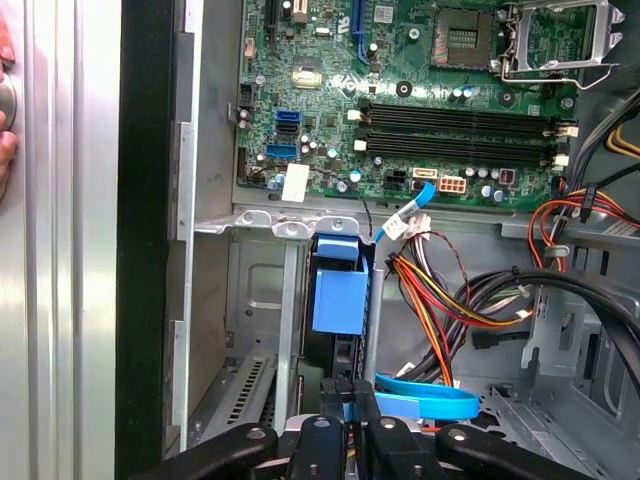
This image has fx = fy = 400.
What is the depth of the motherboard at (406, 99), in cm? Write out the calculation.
Actual span ≈ 24.4 cm
Edge pixels: (239, 91), (573, 108)
Apparent span = √((573 − 239)² + (108 − 91)²) = 334 px
Depth = focal length × actual span ÷ apparent span = 400 × 24.4 ÷ 334 = 29.2 cm
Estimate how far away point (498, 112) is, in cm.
28.6
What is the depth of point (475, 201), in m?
0.297
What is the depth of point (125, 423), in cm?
15.5
